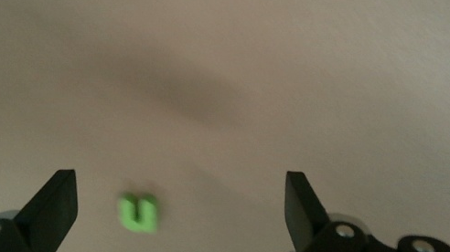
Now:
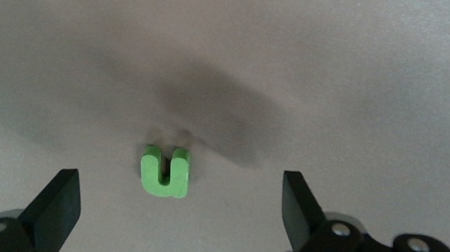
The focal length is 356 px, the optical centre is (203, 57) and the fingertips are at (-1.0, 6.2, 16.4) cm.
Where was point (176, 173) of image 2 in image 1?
[146, 214]
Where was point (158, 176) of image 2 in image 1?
[133, 216]
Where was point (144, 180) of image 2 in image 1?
[121, 217]
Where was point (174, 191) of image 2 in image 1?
[146, 227]
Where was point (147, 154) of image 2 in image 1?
[122, 198]
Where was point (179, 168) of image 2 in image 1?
[147, 209]
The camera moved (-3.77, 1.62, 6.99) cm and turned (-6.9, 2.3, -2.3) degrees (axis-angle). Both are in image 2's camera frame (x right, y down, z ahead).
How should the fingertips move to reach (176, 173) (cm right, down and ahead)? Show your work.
Match in image 1: (146, 214)
Lens distortion: small
Without the rotation = (146, 214) rotated by (6.9, -2.3, 2.3) degrees = (129, 164)
Parallax in x = 129 - 176 = -47 px
Pixels from centre = 129 - 203 = -74 px
Depth = (focal length · move right - pixels from centre · move ahead) / parallax = (356 · (-3.77) - (-74) · 6.99) / (-47) = (-1342.12 - (-517.26)) / (-47) = -824.86 / (-47) = 17.6 cm
Right of the camera = (x - centre x) · depth / focal length = (176 - 203) · 17.6 / 356 = -1.3 cm
Down from the camera = (y - centre y) · depth / focal length = (173 - 57) · 17.6 / 356 = 5.7 cm
From the fingertips = (right, down, depth) - fingertips = (-1.3, 5.7, 17.6) - (-1.0, 6.2, 16.4) = (-0.3, -0.5, 1.2) cm
Would the fingertips close on that exact spot? maybe
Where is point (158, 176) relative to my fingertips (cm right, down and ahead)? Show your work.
Match in image 1: (133, 216)
Lens distortion: small
Without the rotation = (133, 216) rotated by (6.9, -2.3, 2.3) degrees = (116, 165)
Parallax in x = 116 - 158 = -42 px
Pixels from centre = 116 - 203 = -87 px
Depth = (focal length · move right - pixels from centre · move ahead) / parallax = (356 · (-3.77) - (-87) · 6.99) / (-42) = (-1342.12 - (-608.13)) / (-42) = -733.99 / (-42) = 17.5 cm
Right of the camera = (x - centre x) · depth / focal length = (158 - 203) · 17.5 / 356 = -2.2 cm
Down from the camera = (y - centre y) · depth / focal length = (176 - 57) · 17.5 / 356 = 5.8 cm
From the fingertips = (right, down, depth) - fingertips = (-2.2, 5.8, 17.5) - (-1.0, 6.2, 16.4) = (-1.2, -0.4, 1.1) cm
Would the fingertips close on that exact spot? maybe
